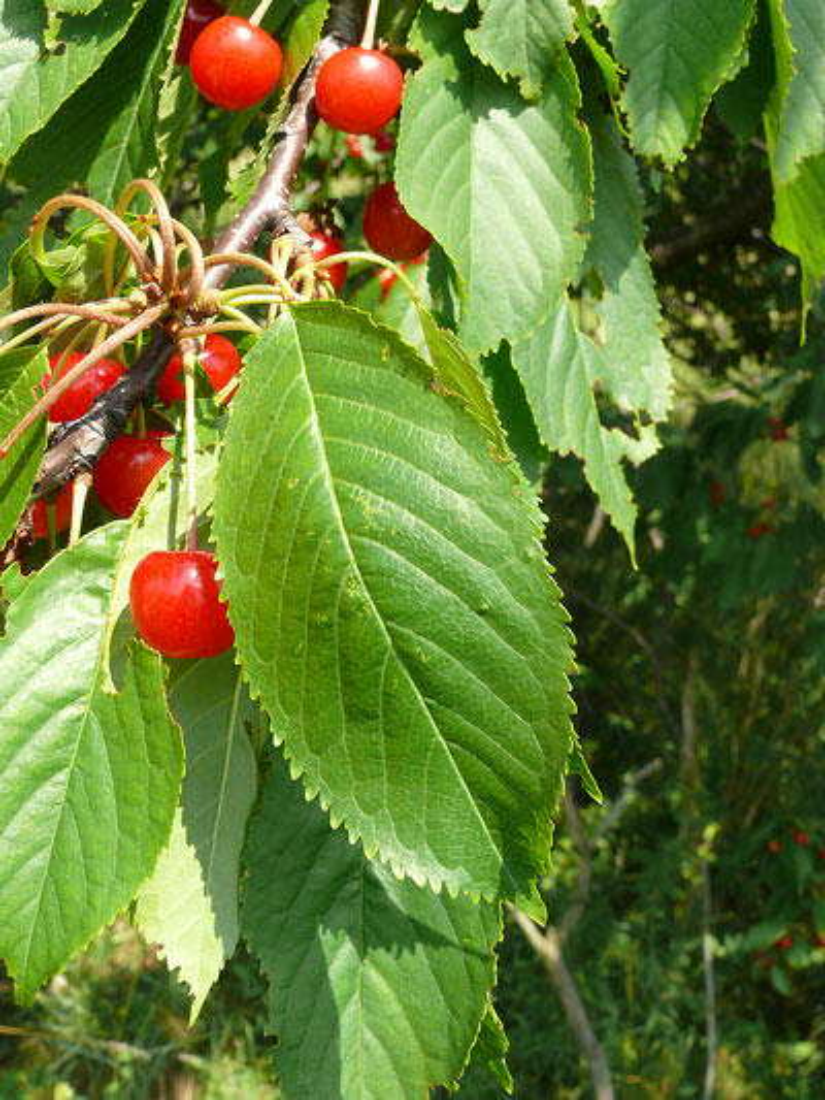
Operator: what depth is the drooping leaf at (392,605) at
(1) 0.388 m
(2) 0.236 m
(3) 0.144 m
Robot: 2
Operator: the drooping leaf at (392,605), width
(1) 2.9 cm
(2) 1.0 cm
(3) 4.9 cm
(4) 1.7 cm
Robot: 3
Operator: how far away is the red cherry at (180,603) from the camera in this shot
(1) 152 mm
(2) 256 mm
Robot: 2
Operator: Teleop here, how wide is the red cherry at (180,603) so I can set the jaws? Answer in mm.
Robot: 19 mm.
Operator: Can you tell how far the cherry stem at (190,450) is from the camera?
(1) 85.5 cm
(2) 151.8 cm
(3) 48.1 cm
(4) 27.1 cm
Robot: 4
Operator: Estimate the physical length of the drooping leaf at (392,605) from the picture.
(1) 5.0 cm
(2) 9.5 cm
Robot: 2
